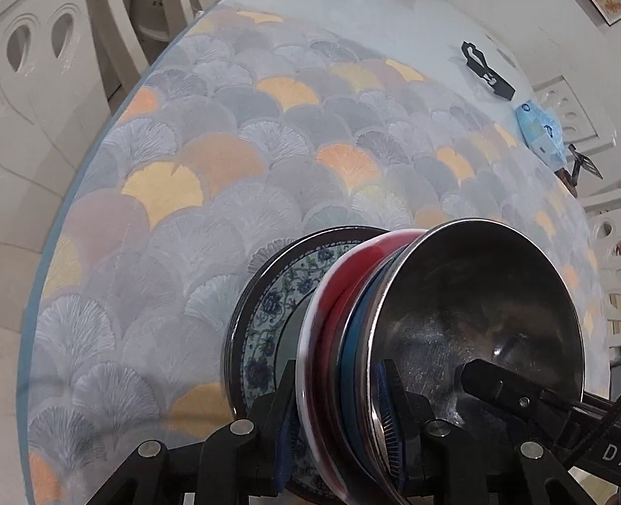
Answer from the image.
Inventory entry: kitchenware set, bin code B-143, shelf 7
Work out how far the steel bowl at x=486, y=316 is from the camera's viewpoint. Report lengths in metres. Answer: 0.136 m.
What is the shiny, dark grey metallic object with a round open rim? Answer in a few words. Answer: A metal bowl
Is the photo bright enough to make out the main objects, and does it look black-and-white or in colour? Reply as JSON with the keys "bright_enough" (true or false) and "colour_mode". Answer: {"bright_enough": true, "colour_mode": "colour"}
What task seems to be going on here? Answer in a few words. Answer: Handling stacked dishes with a gripper
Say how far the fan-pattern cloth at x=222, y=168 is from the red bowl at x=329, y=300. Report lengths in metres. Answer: 0.134 m.
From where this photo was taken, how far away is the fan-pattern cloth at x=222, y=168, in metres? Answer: 0.203 m.
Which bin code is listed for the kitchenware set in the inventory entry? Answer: The kitchenware set is listed under bin code B-143.
